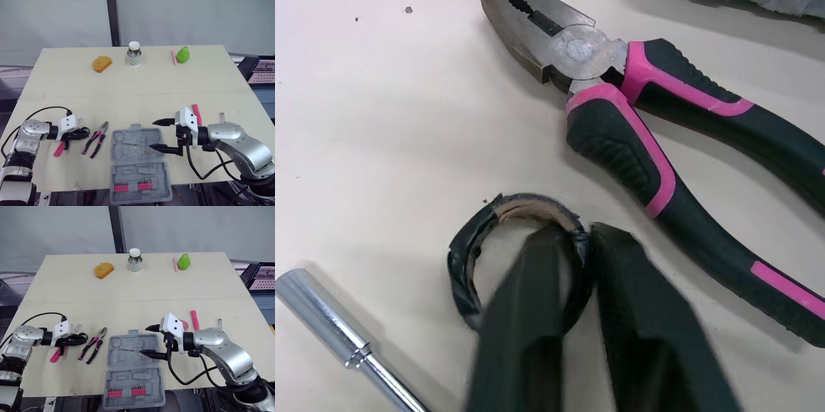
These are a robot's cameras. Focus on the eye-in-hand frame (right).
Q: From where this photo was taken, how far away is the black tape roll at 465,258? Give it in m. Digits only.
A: 0.099
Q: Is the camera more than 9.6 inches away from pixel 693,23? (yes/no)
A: no
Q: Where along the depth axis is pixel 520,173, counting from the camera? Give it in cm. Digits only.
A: 11.1
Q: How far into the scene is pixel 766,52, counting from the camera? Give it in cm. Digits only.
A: 11.9
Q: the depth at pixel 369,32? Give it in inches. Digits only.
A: 5.1
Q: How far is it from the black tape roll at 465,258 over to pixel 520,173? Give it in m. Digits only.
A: 0.033
